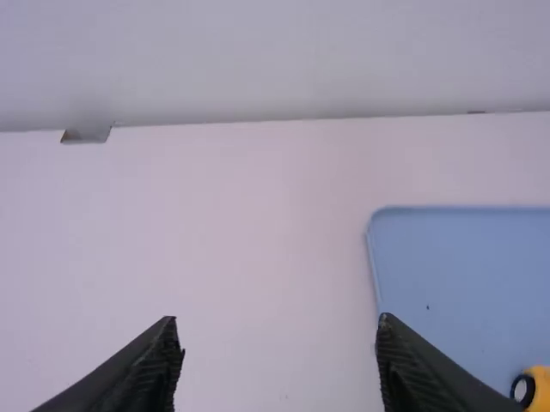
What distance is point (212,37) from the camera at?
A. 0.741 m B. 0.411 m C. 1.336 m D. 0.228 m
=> B
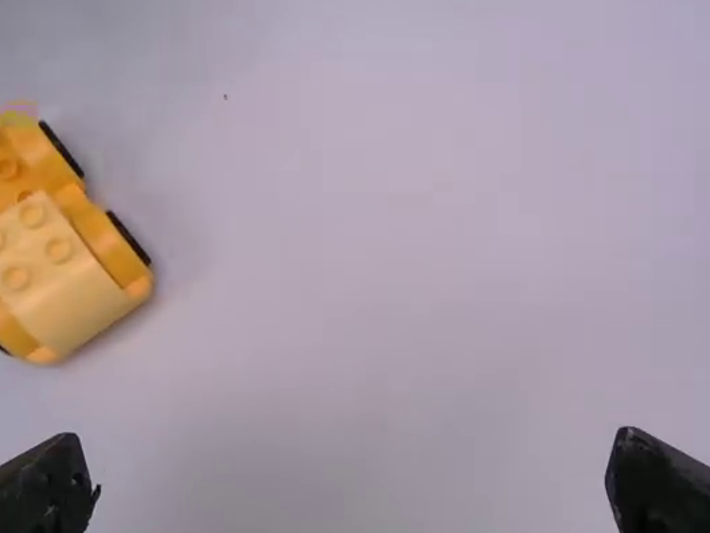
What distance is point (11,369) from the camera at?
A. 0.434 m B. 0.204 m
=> B
